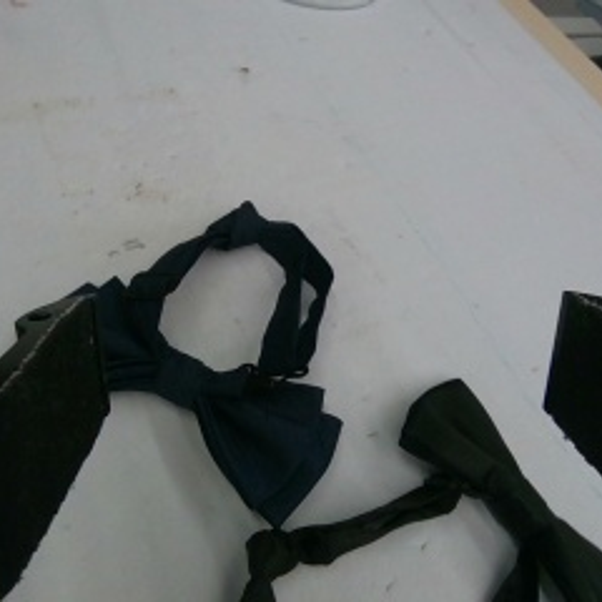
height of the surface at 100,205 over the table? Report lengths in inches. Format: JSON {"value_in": 0.0}
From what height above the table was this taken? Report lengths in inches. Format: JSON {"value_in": 7.6}
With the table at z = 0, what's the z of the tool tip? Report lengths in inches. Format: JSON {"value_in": 3.9}
